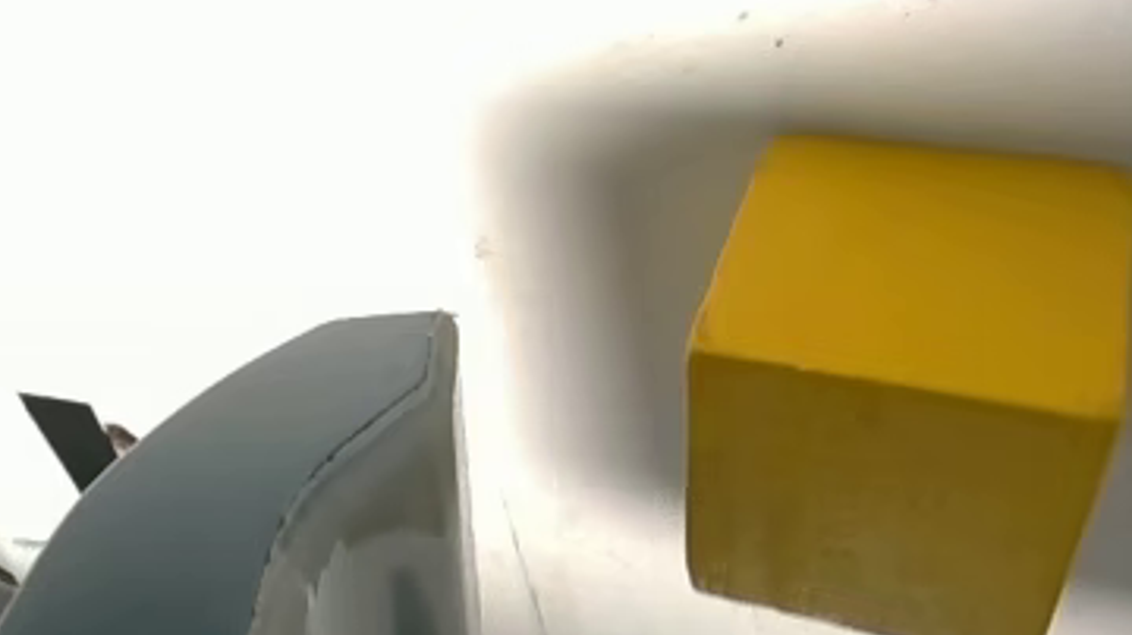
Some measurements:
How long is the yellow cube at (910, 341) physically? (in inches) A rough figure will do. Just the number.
2

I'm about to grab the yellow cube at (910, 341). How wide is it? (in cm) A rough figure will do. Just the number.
4

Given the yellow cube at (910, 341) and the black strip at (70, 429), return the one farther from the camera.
black strip

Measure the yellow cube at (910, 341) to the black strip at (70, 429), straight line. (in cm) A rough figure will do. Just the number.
20

